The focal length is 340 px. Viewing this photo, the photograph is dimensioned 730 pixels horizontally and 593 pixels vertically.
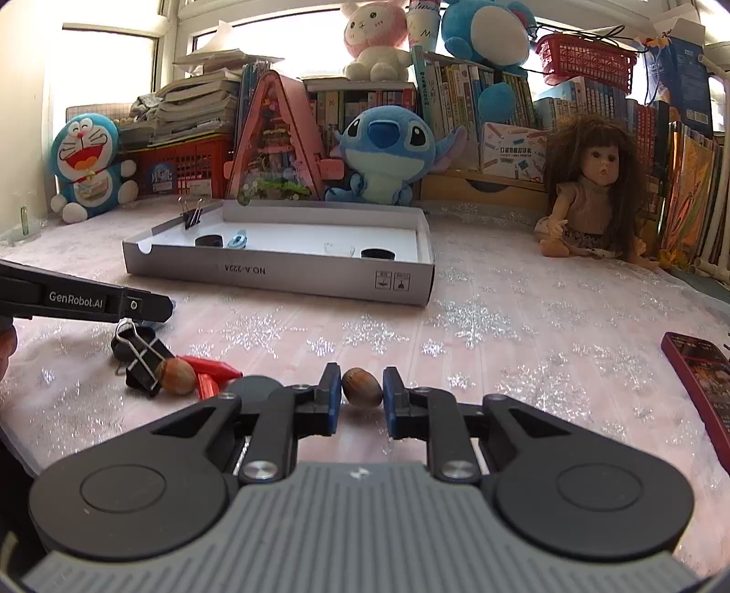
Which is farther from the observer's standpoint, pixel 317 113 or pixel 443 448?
pixel 317 113

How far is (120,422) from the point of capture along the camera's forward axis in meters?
0.132

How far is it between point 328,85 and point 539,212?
46.0cm

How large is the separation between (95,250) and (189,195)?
331 millimetres

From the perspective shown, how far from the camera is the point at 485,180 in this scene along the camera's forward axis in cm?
55.0

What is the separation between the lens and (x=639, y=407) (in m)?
0.150

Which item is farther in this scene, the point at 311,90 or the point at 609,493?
the point at 311,90

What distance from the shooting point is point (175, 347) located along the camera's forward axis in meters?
0.197

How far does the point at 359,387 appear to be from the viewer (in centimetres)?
13.4

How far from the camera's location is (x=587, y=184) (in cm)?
42.1

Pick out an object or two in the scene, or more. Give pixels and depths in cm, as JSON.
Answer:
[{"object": "hazelnut", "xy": [362, 387], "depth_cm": 13.4}]

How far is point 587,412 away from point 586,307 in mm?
157

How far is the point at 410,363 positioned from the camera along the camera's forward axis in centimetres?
20.1

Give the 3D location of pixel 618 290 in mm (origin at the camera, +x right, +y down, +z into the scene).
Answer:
(302, 0, 314)

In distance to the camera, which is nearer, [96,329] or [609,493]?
[609,493]

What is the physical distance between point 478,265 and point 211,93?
1.964 ft

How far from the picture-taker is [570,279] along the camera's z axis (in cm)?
33.7

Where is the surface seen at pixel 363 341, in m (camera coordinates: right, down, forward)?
(0.002, 0.034, 0.222)
